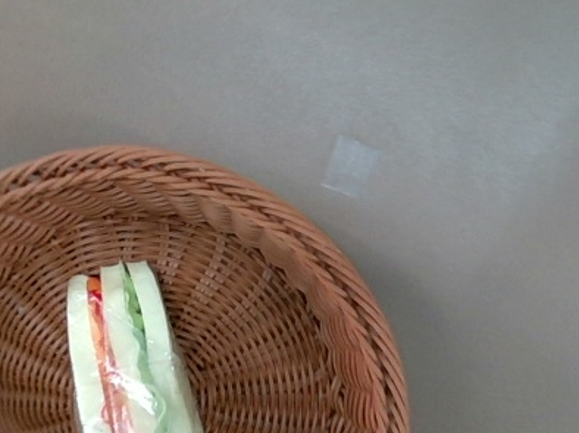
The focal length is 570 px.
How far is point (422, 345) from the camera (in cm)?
34.0
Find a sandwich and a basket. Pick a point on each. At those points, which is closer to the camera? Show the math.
Sandwich: at (137, 419), depth ≈ 26.4 cm
Basket: at (294, 332), depth ≈ 33.3 cm
Depths: 26.4 < 33.3
Answer: sandwich
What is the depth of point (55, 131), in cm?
34.0
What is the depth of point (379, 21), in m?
0.312
